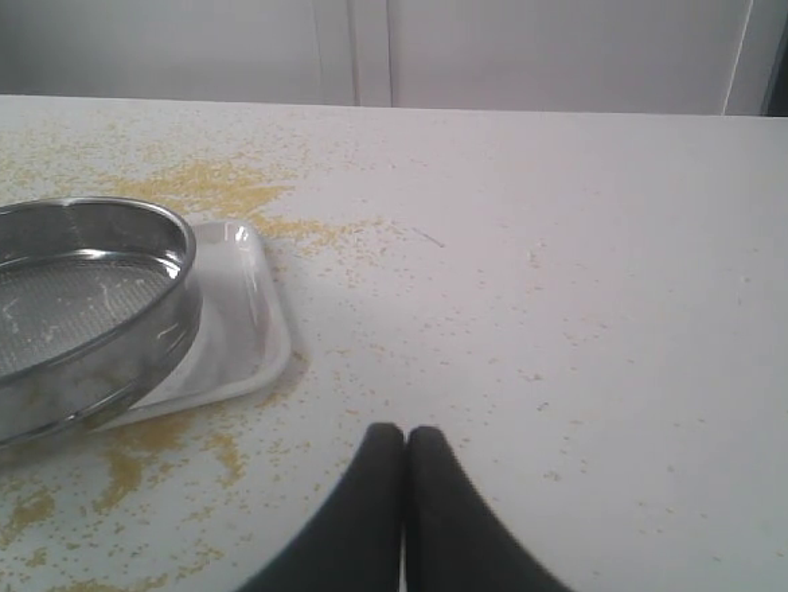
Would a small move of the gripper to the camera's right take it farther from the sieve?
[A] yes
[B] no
A
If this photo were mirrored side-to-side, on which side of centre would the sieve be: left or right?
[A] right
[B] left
A
